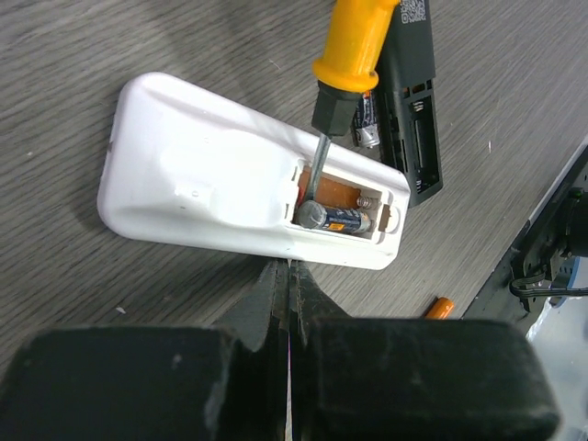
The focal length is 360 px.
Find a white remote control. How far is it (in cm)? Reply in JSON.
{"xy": [211, 175], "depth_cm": 10.9}
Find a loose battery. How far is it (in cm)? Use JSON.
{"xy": [367, 119], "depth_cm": 16.8}
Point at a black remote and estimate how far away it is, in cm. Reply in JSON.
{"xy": [413, 119], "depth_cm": 18.2}
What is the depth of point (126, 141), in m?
0.099
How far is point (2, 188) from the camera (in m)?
0.095
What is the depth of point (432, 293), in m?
0.235
